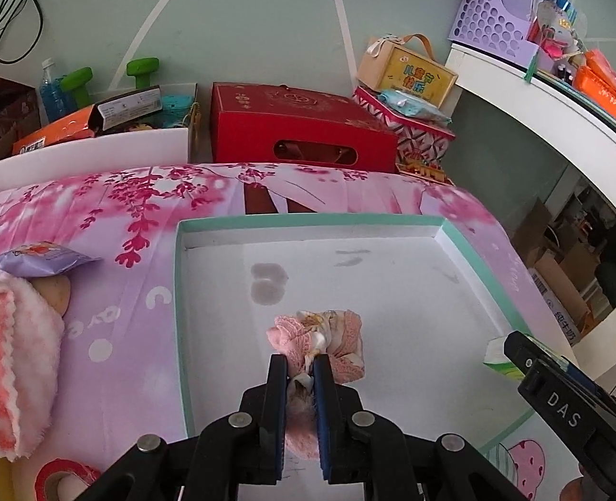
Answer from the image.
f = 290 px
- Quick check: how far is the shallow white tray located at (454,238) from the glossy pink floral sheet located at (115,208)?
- 38.0 cm
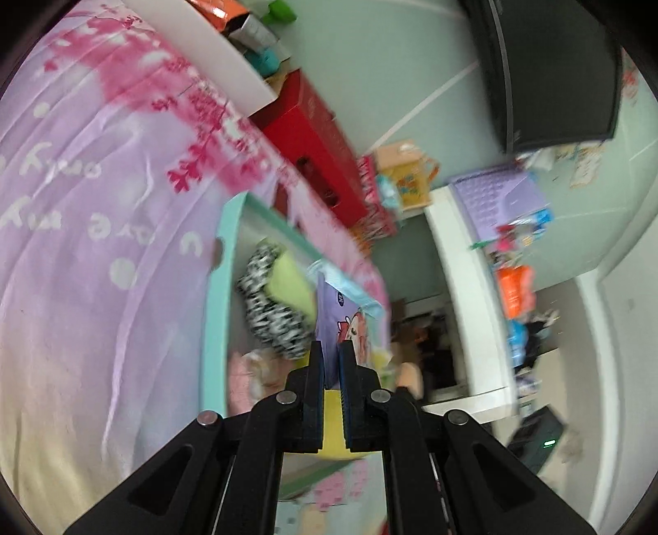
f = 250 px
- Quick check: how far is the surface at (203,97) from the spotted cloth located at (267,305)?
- 23.1 cm
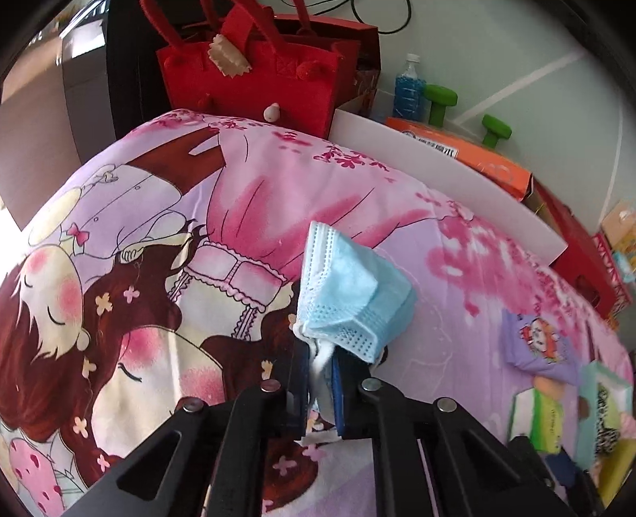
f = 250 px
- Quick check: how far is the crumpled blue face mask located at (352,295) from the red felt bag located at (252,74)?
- 31.6 cm
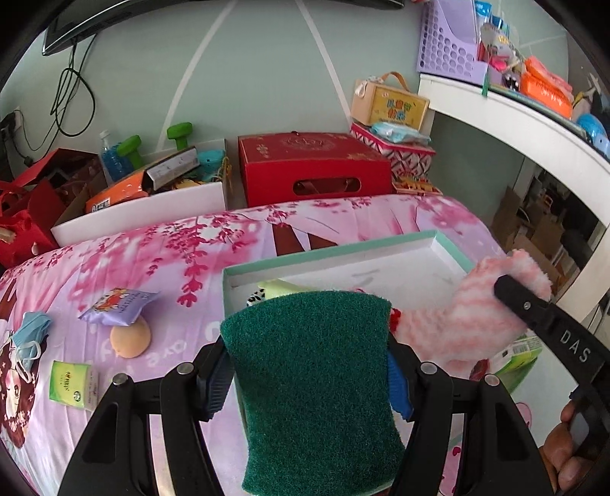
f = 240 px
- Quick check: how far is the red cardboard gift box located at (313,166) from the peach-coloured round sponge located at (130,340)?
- 42.5 cm
